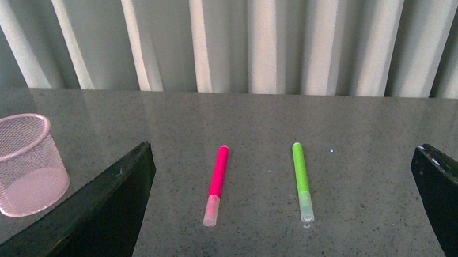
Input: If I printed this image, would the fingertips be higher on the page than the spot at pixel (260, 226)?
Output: Yes.
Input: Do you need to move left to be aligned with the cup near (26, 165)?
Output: Yes.
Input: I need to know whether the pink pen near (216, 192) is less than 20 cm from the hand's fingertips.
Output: No.
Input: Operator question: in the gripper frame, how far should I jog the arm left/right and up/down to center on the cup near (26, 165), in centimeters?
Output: left: 27.2, down: 19.7
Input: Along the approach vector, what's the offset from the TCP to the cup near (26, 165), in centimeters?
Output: 18.9
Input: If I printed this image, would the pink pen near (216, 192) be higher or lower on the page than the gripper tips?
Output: Lower.
